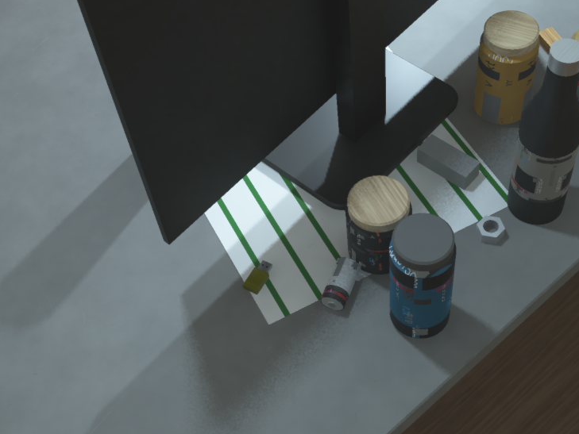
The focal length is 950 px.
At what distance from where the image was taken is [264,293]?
99.6 centimetres

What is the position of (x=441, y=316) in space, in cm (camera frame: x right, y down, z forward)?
(14.8, 9.7, 92.2)

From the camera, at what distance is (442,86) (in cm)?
112.3

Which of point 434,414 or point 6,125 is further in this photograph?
point 434,414

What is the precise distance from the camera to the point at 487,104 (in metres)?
1.073

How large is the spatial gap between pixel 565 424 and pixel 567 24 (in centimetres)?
66.5

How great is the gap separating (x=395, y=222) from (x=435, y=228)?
7.5 centimetres

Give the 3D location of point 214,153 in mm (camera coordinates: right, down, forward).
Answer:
(-73, -62, 924)

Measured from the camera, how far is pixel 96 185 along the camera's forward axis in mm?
1099

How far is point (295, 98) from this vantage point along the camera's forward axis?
987mm

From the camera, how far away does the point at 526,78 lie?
1.033 metres

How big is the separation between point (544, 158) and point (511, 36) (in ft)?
0.512

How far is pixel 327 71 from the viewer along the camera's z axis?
1007 mm

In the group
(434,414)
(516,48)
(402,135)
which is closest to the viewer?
(516,48)

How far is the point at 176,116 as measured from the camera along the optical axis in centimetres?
84.6

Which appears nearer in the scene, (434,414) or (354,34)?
(354,34)

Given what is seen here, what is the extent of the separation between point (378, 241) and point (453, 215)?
13.1 centimetres
